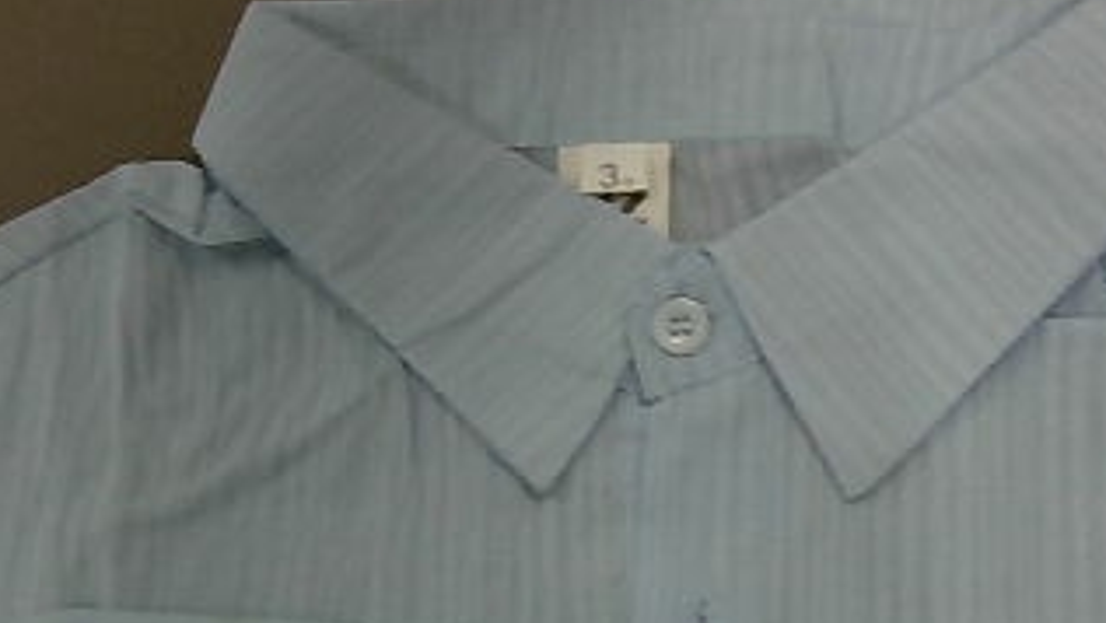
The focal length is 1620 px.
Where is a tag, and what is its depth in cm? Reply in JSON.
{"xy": [631, 173], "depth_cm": 36.1}
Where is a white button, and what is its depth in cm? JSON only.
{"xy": [677, 327], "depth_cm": 35.1}
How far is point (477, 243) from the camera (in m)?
0.363
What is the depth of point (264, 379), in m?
0.367
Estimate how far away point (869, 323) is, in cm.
34.4
